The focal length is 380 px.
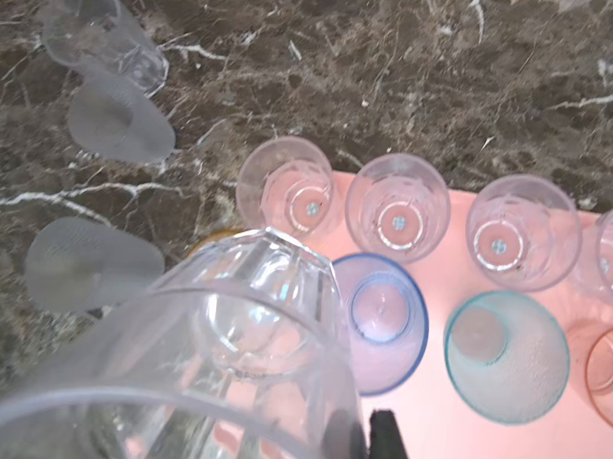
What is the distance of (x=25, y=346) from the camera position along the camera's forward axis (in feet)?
1.58

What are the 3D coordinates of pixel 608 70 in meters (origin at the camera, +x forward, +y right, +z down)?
(0.340, 0.307, -0.152)

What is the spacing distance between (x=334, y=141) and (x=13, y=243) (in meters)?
0.40

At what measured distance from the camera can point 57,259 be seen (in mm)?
363

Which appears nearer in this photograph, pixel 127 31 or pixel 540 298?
pixel 540 298

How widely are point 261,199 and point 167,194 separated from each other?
14.5 centimetres

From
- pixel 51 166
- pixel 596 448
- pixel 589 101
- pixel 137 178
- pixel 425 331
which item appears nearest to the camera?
pixel 425 331

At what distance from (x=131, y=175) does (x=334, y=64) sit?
0.26 m

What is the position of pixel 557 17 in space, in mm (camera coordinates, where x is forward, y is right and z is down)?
(360, 266, -210)

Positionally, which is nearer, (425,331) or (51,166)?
(425,331)

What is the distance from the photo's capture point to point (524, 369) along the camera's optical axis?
235mm

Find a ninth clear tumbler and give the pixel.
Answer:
(172, 380)

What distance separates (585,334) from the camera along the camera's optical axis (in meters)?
0.32

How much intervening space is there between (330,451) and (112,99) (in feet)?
1.45

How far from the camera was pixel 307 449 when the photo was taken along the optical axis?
0.07 m

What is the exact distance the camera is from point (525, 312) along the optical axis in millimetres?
236

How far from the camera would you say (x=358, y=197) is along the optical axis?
31.8cm

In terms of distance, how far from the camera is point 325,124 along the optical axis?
41.7 cm
